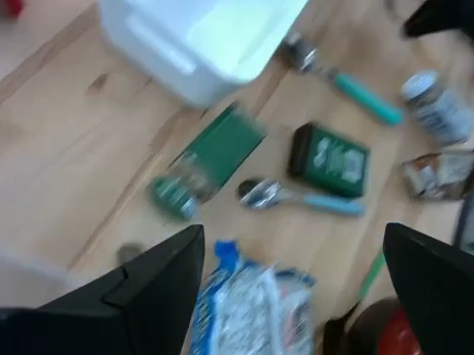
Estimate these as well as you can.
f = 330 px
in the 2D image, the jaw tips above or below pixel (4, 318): above
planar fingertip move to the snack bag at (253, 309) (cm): 1.9 left, 11.9 down
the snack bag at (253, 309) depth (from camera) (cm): 24.5
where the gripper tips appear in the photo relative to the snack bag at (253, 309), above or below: above
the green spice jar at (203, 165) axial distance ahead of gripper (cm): 15.0
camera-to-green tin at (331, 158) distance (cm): 33.8
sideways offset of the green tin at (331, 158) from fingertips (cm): 5.6 right
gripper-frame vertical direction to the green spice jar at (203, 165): down
